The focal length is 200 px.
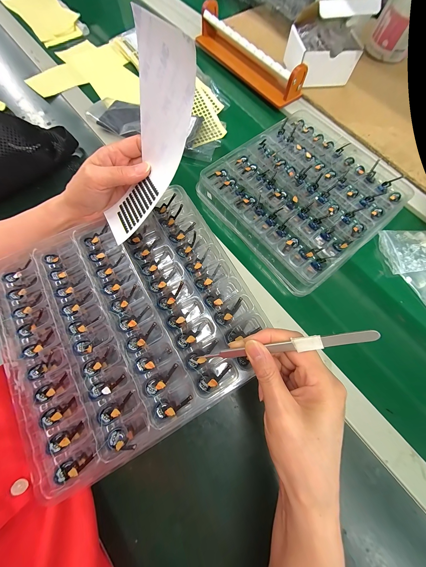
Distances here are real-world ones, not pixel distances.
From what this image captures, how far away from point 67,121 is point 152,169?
346 mm

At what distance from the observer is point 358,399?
0.257 metres

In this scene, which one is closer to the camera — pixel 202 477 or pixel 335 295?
pixel 202 477

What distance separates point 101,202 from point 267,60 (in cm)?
45.2

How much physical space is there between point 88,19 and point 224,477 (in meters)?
1.400

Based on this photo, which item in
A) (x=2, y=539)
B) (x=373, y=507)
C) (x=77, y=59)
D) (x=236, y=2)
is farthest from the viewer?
(x=236, y=2)

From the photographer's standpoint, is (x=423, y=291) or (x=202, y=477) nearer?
(x=202, y=477)

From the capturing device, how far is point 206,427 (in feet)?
0.828

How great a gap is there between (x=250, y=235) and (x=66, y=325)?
0.267 metres

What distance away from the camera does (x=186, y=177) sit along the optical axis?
419 mm

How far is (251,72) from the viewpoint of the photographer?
0.477 meters

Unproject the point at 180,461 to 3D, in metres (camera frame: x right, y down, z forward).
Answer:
(-0.040, 0.220, 0.244)

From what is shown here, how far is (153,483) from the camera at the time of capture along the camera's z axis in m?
0.237

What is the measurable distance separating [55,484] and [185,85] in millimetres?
352

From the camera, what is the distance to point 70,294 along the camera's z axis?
0.761 feet

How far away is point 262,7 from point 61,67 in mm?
526

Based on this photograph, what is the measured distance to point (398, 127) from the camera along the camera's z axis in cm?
40.0

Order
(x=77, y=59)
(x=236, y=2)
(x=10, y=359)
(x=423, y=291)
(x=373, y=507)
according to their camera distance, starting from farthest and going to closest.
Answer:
1. (x=236, y=2)
2. (x=77, y=59)
3. (x=423, y=291)
4. (x=373, y=507)
5. (x=10, y=359)

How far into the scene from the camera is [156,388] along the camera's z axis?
0.205 m

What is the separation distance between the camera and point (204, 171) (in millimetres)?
327

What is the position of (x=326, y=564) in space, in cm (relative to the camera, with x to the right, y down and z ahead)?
(7.7, 19.1, 13.4)

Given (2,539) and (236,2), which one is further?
(236,2)

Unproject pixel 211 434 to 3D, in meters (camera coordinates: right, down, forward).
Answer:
(-0.002, 0.192, 0.250)
